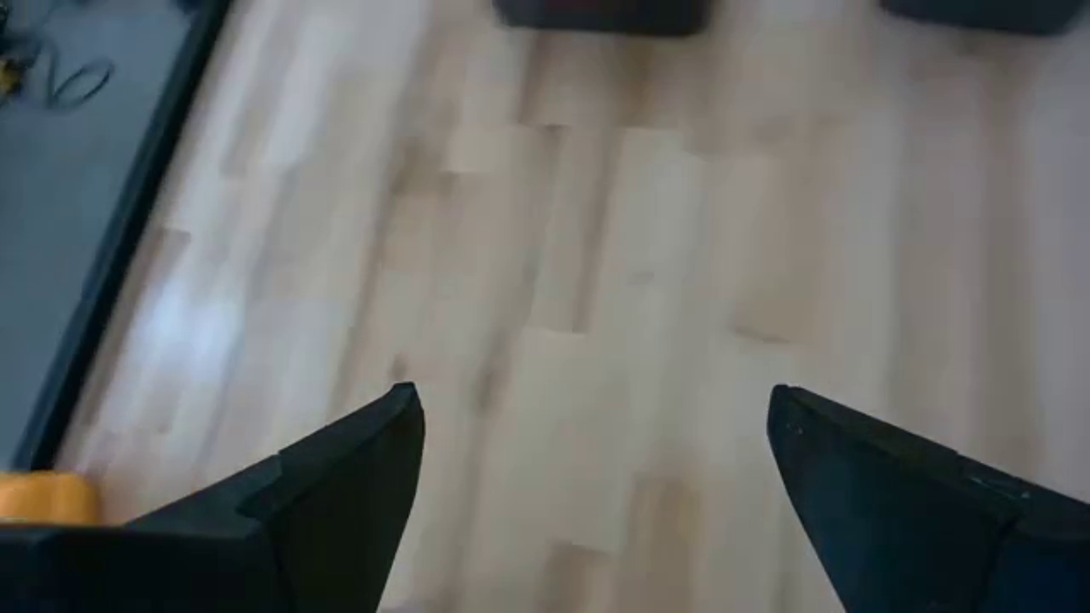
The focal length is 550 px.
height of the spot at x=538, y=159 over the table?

Its height is 0 millimeters.

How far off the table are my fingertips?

I'd estimate 242 millimeters.

